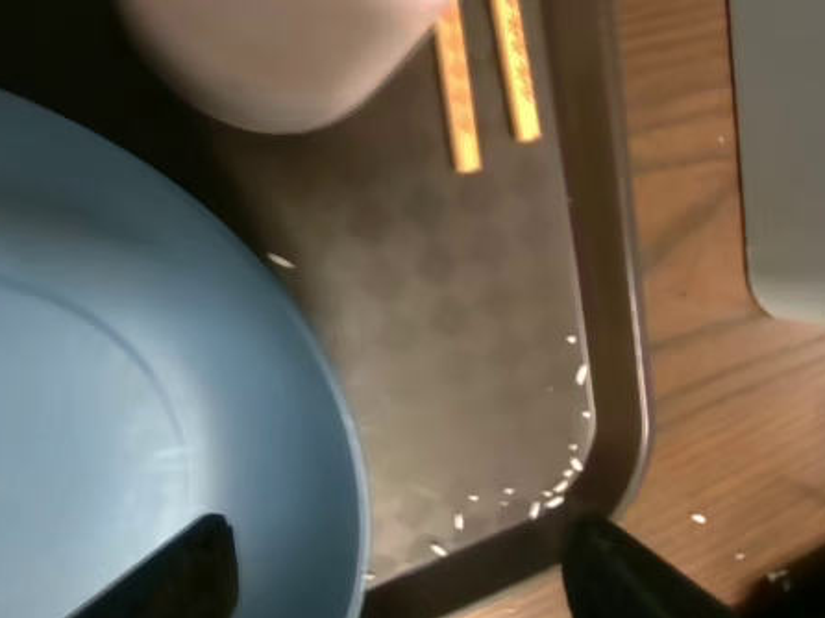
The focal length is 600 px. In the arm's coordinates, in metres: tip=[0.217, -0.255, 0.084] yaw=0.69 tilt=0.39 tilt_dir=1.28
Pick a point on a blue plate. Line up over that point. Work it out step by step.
Blue plate: at (67, 387)
Going straight down, the gripper lands at: (321, 430)
Error right in the picture ≈ -0.061 m
Error up in the picture ≈ 0.002 m
Picture right, in the arm's axes = (cos(yaw), sin(yaw)) = (cos(0.69), sin(0.69)) = (0.771, 0.637)
Picture up, in the arm's axes = (-sin(yaw), cos(yaw)) = (-0.637, 0.771)
Move = error right × picture right + error up × picture up = -0.061 × (0.771, 0.637) + 0.002 × (-0.637, 0.771) = (-0.048, -0.037) m
Goal = tip + move = (0.217, -0.255) + (-0.048, -0.037) = (0.169, -0.292) m
Length of the move = √((-0.048)² + (-0.037)²) = 0.061 m
Lined up before moving (within 0.02 m)? 0.061 ≥ 0.02, so no
